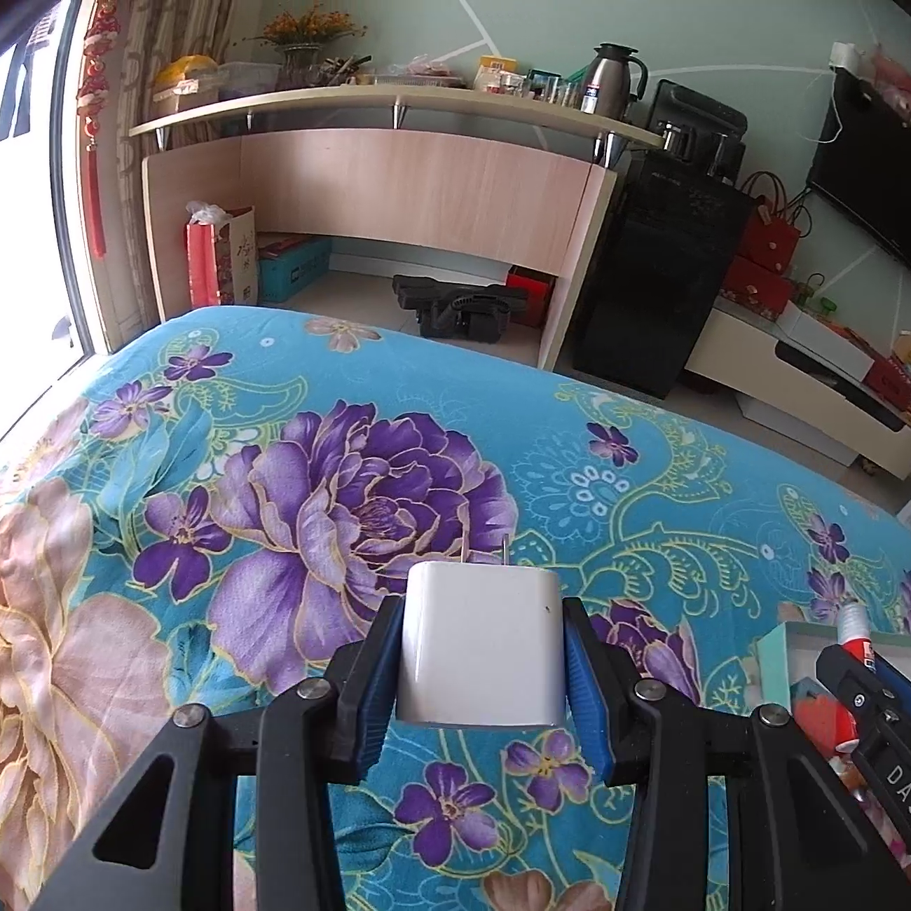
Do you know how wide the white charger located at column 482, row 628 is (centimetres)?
It's about 3.8 centimetres across.

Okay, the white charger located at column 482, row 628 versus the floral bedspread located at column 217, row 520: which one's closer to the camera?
Closer: the white charger

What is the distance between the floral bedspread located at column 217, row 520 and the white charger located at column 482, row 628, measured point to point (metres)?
My estimate is 0.201 metres.

